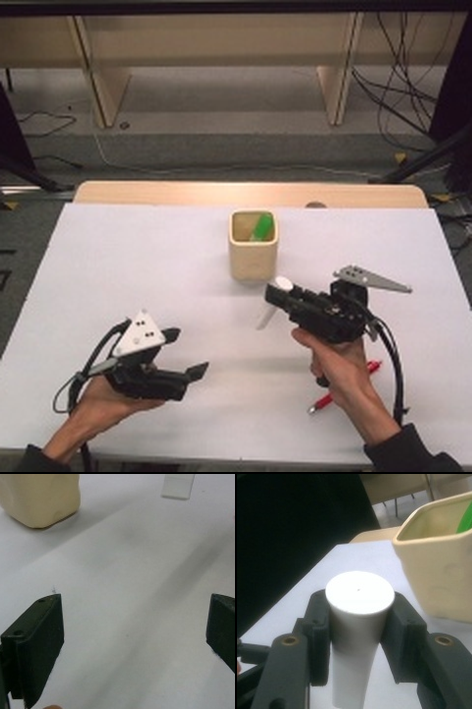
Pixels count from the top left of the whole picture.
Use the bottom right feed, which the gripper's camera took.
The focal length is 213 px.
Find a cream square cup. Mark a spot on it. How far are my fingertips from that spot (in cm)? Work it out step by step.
Where the fingertips would meet: at (353, 607), depth ~ 11.2 cm
Cream square cup: at (457, 566), depth ~ 18.1 cm
Forward = object depth - fingertip depth = 18.1 - 11.2 = 6.9 cm
Right of the fingertips ~ 9.5 cm
Down from the fingertips ~ -3.0 cm
Distance = sqrt(forward**2 + right**2 + down**2) = sqrt(6.9**2 + 9.5**2 + (-3.0)**2) = 12.1 cm
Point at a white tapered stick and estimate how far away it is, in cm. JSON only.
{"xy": [357, 635], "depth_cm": 8.9}
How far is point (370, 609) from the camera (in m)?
0.083
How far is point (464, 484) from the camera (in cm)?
181.4
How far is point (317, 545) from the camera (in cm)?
140.1
